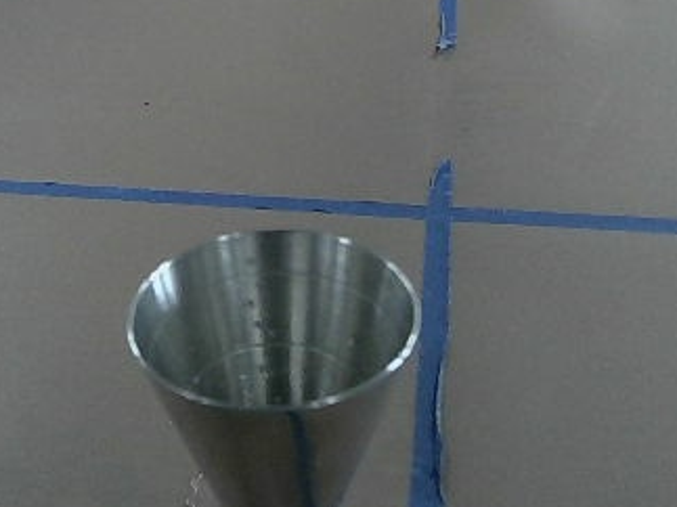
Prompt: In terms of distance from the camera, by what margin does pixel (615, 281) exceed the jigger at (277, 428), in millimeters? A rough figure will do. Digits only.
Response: 216

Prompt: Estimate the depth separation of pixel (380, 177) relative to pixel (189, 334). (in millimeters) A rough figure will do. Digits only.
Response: 245

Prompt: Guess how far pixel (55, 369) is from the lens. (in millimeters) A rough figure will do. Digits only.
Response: 317

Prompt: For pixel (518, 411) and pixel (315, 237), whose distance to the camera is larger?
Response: pixel (518, 411)

